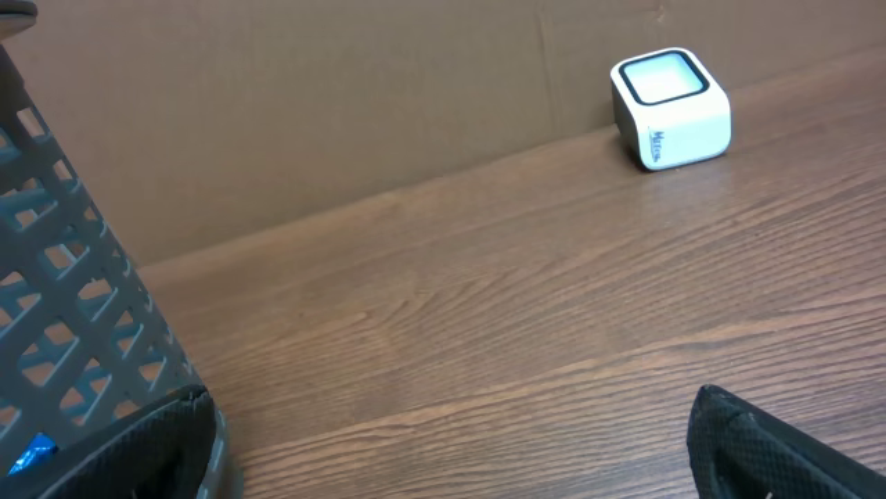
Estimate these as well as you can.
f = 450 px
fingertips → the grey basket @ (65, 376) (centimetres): 16.7
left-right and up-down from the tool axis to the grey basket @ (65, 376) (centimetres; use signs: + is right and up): [-14.7, -4.8]
